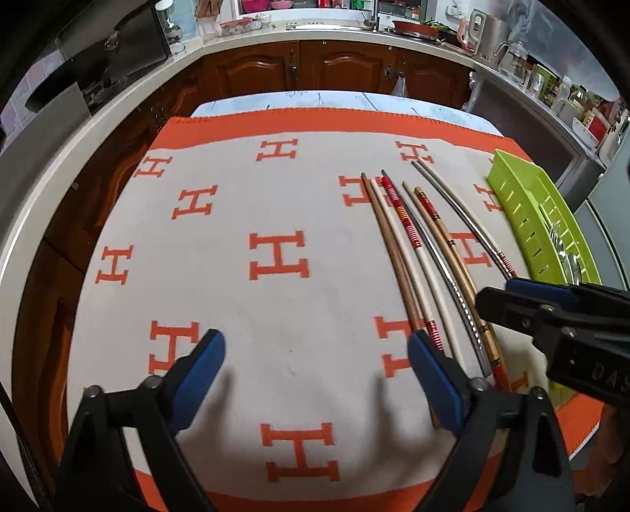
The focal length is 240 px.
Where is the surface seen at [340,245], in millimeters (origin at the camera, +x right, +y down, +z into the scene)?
(21, -17, 197)

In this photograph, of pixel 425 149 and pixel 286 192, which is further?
pixel 425 149

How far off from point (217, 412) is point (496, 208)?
34.6 centimetres

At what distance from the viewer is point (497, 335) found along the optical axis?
0.508 feet

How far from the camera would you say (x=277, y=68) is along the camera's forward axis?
0.65 meters

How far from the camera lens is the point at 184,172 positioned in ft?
0.82

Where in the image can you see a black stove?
(98,58)

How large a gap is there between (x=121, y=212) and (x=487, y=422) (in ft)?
1.14

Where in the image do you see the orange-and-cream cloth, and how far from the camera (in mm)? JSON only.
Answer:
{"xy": [275, 197], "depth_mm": 225}

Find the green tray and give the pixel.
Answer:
[524, 204]

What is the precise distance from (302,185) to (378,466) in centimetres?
24.8

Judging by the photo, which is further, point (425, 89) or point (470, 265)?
point (425, 89)

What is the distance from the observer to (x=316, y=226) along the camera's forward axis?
0.21 metres

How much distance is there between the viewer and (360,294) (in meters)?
0.18

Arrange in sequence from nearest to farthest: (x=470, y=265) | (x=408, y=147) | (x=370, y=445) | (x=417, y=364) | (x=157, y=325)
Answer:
1. (x=417, y=364)
2. (x=370, y=445)
3. (x=157, y=325)
4. (x=470, y=265)
5. (x=408, y=147)

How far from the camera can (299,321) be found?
0.17 metres

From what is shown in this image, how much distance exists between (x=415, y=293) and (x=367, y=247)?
54 millimetres

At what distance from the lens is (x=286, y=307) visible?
0.17m

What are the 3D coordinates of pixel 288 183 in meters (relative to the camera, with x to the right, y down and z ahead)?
(-0.025, -0.085, 0.235)

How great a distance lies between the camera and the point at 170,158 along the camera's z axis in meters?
0.27
